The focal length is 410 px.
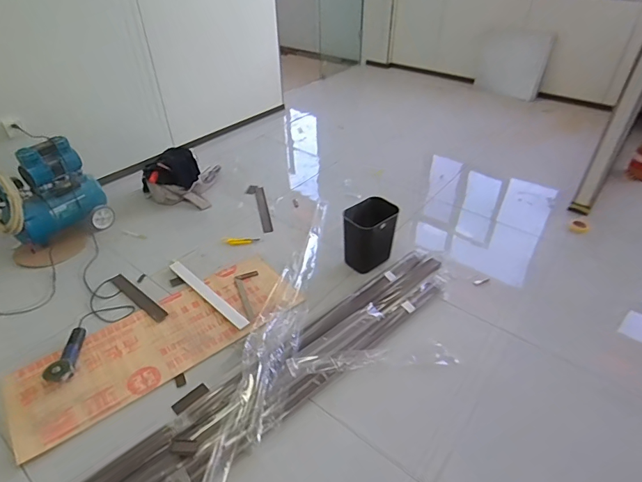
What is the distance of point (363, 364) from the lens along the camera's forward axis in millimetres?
1704

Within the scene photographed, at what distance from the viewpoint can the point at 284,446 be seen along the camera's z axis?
147.0 centimetres

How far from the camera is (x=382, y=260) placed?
2271 millimetres

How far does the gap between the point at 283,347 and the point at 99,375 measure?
2.746 ft

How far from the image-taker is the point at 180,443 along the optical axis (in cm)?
146.5

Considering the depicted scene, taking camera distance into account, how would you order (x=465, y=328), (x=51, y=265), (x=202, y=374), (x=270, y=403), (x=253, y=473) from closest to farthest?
(x=253, y=473) < (x=270, y=403) < (x=202, y=374) < (x=465, y=328) < (x=51, y=265)

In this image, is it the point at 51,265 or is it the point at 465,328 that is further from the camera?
the point at 51,265

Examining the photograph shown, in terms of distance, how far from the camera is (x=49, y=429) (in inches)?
58.63

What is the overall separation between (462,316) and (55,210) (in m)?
2.357

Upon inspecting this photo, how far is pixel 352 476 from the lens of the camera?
143.3 centimetres

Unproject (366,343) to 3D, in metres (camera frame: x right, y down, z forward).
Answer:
(0.202, 0.451, 1.795)

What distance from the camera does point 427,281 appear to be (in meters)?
2.203

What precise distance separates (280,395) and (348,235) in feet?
2.964

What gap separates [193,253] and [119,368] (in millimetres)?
793

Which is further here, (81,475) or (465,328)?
(465,328)

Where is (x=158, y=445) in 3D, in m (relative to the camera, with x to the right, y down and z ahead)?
(-0.587, 0.738, 1.464)

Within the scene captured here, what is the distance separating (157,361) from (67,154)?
4.614ft

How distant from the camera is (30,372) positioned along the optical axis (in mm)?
1739

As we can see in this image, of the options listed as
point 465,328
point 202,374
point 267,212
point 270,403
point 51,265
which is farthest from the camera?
point 267,212

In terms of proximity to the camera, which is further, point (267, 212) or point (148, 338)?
point (267, 212)

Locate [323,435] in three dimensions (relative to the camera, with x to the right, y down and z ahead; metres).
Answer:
(0.009, 0.734, 1.530)

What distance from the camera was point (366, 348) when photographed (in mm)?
1775

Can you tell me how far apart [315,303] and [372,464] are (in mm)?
817
